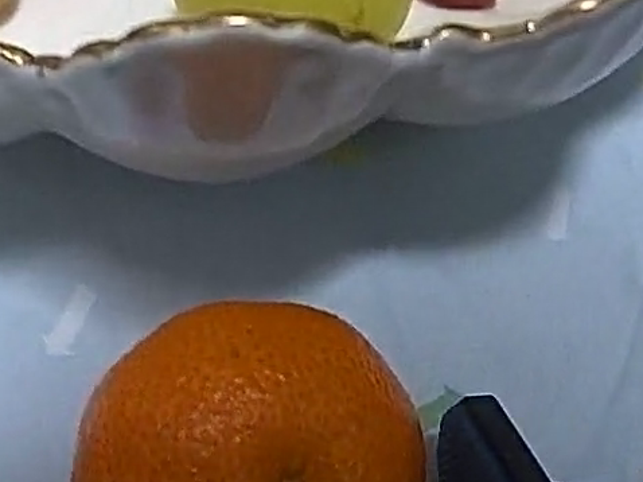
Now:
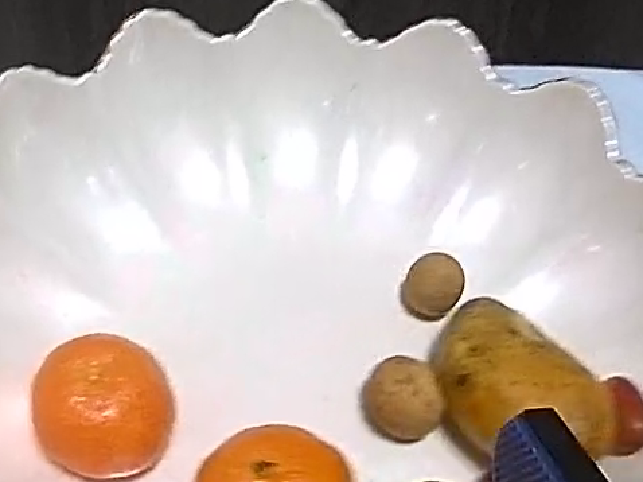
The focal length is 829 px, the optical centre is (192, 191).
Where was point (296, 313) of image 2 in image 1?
out of view
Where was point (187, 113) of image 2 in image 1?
out of view
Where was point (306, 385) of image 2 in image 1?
out of view
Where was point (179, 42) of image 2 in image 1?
out of view
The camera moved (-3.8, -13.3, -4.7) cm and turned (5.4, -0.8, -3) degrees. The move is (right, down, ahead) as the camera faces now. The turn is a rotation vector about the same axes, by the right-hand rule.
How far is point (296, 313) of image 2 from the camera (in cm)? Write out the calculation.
Match in image 1: out of view, so can't triangulate
Depth: about 30.4 cm
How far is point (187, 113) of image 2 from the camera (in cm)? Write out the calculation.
Match in image 1: out of view, so can't triangulate
Depth: about 32.4 cm
